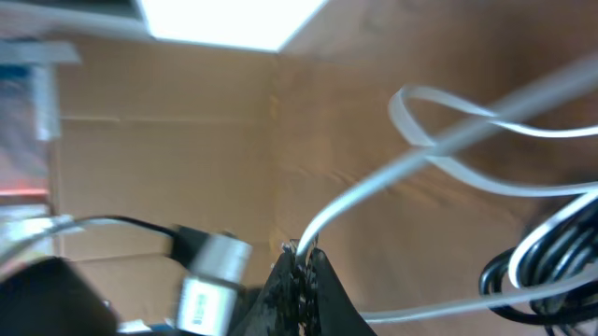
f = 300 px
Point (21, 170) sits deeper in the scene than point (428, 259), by 41.3 cm.
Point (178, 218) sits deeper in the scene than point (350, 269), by 37.1 cm.
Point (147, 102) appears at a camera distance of 83.3 cm.
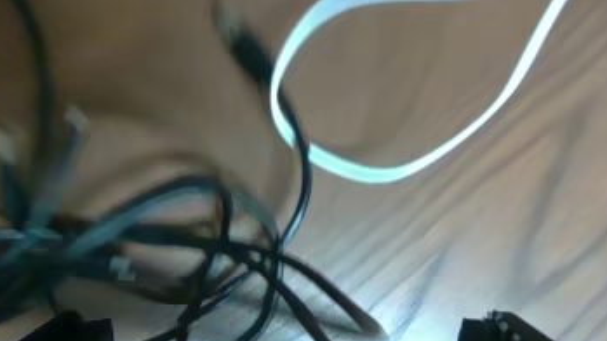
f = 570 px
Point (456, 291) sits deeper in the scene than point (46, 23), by 3.8 cm.
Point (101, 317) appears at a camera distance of 25.1 cm.
